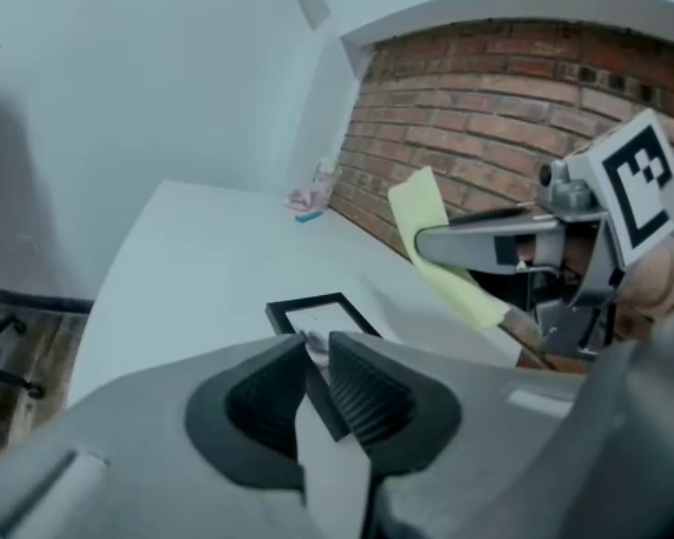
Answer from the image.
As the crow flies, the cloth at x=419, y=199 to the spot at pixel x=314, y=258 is 25 centimetres.
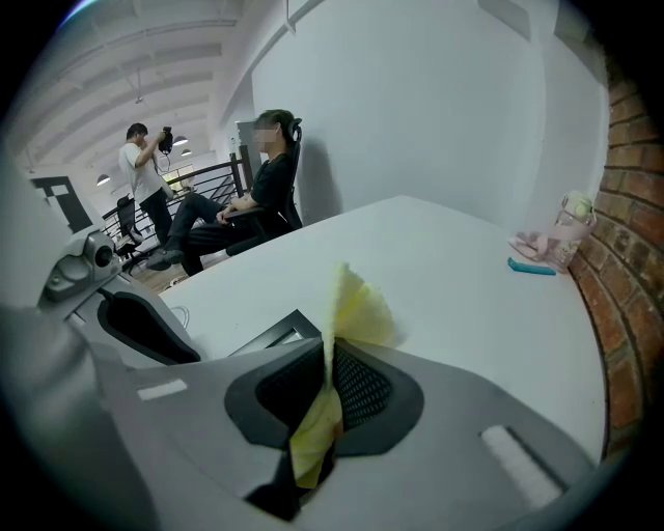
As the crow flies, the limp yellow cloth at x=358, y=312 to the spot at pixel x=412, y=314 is 8 centimetres.
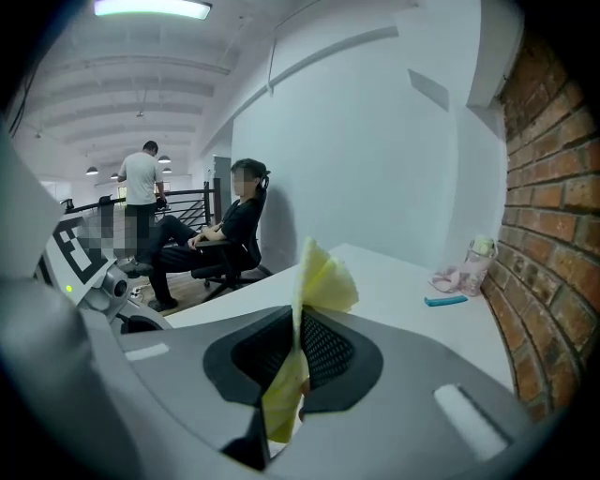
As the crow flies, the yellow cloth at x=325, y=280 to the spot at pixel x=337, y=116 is 102 centimetres.
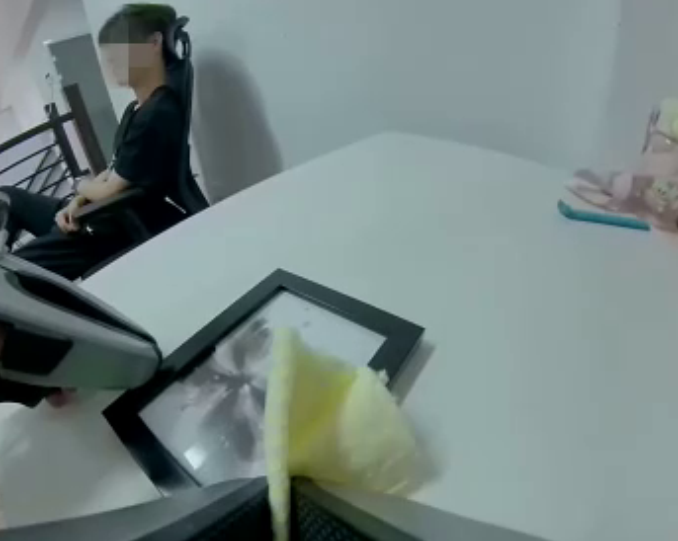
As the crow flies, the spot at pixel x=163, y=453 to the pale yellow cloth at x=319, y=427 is 8 centimetres.
